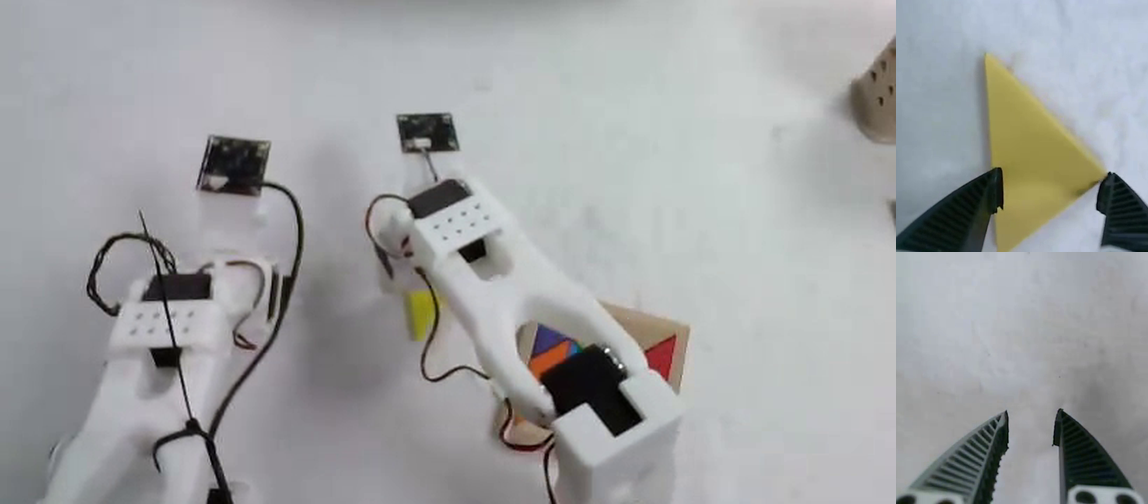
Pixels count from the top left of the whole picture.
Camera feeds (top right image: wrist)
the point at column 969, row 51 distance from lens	13.0 cm.
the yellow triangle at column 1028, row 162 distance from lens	13.0 cm.
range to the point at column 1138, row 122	12.4 cm.
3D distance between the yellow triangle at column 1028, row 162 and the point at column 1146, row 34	7.2 cm.
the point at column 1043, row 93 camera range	12.7 cm.
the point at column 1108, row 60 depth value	11.8 cm.
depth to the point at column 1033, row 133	12.6 cm.
